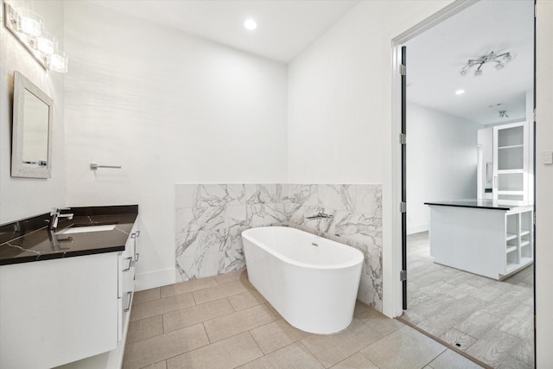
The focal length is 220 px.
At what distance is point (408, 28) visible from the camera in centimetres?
182

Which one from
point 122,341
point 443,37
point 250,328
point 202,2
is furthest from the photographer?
point 443,37

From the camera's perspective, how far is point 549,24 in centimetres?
118

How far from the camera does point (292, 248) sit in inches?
114

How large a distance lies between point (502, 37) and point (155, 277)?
5.03m

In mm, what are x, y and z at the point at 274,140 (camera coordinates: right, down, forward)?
(-33, -674, 3377)

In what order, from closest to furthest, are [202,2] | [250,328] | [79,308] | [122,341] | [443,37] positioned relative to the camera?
[79,308]
[122,341]
[250,328]
[202,2]
[443,37]

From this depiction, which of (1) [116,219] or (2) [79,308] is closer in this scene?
(2) [79,308]

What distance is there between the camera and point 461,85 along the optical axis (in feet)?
13.3

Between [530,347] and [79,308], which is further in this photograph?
[530,347]

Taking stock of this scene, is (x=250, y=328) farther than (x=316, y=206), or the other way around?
(x=316, y=206)

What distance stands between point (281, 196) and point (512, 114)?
6.50m

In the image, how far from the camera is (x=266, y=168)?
3.30 meters

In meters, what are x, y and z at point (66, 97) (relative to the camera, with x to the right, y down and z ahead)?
(-2.09, -0.87, 2.19)

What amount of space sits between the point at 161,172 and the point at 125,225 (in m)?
0.95

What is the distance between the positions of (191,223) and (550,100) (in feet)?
10.2

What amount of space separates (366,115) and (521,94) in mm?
4571

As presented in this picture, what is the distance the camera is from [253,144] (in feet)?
10.5

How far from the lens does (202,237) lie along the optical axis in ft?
9.18

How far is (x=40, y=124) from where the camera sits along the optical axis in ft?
5.45

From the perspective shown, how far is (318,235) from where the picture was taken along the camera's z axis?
280 cm

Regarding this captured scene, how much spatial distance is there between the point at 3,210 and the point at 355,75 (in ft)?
9.52

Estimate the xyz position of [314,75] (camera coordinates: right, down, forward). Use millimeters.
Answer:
(508, -1438, 2914)
